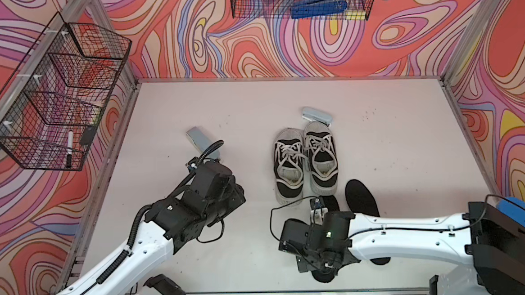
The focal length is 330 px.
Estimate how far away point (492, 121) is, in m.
1.013
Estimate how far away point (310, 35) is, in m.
1.132
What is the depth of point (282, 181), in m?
0.893
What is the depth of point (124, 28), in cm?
108.7
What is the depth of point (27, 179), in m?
0.752
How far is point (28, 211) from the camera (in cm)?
75.2
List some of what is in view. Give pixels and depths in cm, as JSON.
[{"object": "small grey white device", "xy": [323, 117], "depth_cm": 106.2}]
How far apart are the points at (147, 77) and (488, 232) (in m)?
1.156
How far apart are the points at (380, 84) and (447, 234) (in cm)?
85.6
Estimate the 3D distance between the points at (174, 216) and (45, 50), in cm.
51.9
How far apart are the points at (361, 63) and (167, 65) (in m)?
0.714
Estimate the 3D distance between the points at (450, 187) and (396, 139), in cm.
20.4
